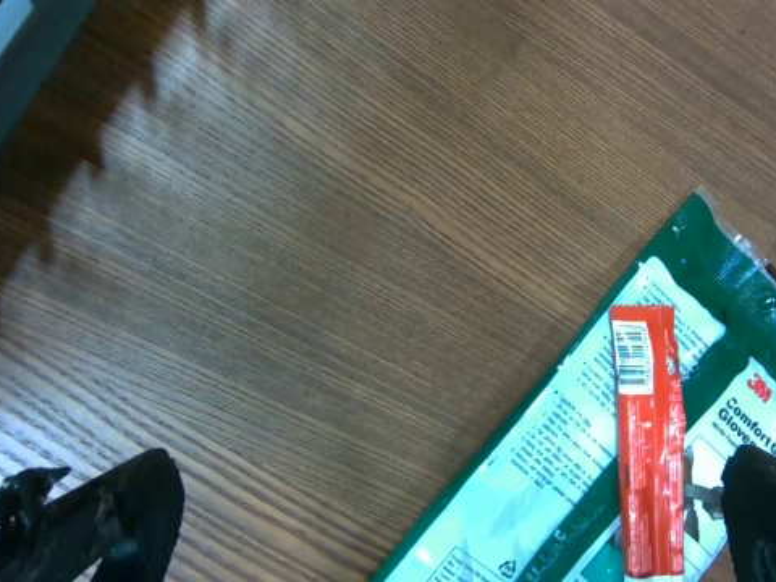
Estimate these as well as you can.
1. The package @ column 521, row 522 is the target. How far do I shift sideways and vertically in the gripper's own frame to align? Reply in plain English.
It's 29 millimeters right and 121 millimeters down.
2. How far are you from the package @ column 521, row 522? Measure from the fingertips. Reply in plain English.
Distance is 155 millimeters.
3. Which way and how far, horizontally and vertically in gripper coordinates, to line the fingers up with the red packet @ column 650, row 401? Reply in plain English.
Shift 85 millimeters right and 71 millimeters down.
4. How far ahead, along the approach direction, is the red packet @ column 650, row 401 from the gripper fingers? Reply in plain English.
Roughly 113 millimeters.
